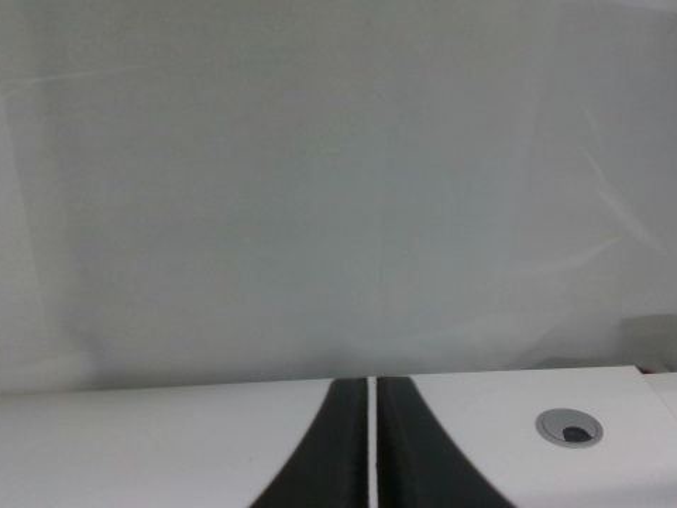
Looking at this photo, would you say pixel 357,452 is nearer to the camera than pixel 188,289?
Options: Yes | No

Yes

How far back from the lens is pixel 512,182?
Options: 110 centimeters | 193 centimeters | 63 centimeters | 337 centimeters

63 centimeters

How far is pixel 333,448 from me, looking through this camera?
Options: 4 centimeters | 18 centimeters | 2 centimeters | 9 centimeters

9 centimeters

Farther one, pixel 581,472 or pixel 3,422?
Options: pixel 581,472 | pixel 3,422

pixel 3,422

